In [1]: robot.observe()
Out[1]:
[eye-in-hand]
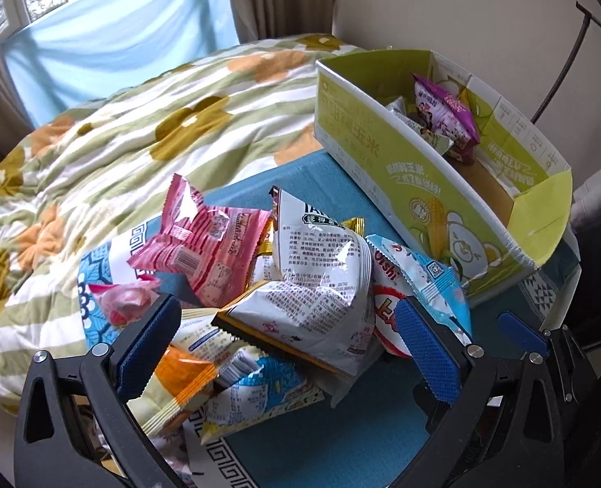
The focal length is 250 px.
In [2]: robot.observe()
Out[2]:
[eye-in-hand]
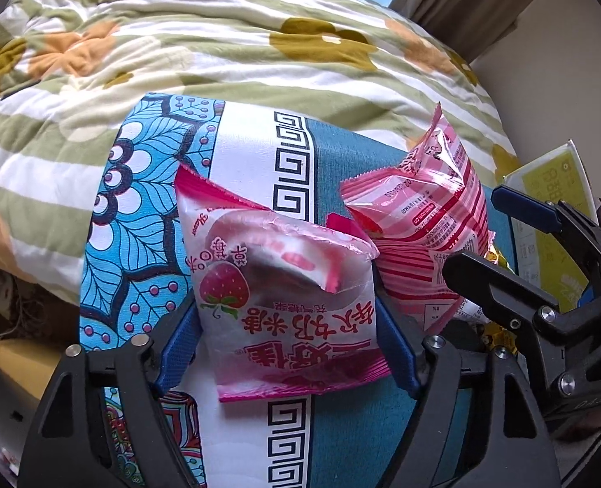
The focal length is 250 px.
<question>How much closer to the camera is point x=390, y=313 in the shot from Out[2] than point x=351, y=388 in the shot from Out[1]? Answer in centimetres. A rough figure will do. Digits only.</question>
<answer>12</answer>
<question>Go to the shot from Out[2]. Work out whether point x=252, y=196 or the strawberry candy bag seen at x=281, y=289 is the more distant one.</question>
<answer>point x=252, y=196</answer>
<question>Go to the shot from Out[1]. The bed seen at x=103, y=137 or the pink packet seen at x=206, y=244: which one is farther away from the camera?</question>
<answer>bed</answer>
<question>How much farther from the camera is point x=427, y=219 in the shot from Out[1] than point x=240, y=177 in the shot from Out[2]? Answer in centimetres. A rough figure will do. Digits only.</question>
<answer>8</answer>
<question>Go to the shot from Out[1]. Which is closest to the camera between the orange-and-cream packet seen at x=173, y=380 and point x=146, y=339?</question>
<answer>point x=146, y=339</answer>
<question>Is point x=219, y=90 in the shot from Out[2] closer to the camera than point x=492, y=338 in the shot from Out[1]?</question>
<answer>nope</answer>
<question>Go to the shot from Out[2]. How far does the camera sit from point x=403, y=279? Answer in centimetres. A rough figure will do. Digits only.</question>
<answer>12</answer>
